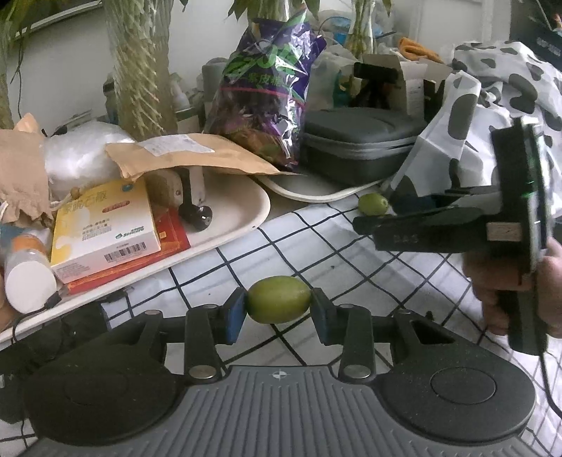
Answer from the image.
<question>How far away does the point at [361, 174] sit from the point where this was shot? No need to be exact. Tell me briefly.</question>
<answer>Estimated at 12 in.</answer>
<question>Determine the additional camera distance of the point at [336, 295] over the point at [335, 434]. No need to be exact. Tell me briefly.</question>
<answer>by 7 in</answer>
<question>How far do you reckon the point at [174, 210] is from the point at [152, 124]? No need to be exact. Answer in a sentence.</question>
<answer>I'd say 5 in.</answer>
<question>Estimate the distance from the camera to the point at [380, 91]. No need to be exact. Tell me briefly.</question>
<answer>Looks like 17 in.</answer>
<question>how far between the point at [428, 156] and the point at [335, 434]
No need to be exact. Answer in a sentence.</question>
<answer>The distance is about 13 in.</answer>
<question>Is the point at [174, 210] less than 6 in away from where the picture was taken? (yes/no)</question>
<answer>no</answer>
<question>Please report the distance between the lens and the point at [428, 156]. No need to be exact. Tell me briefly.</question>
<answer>Approximately 11 in.</answer>
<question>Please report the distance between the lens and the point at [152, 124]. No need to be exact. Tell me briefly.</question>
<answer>Close to 11 in.</answer>
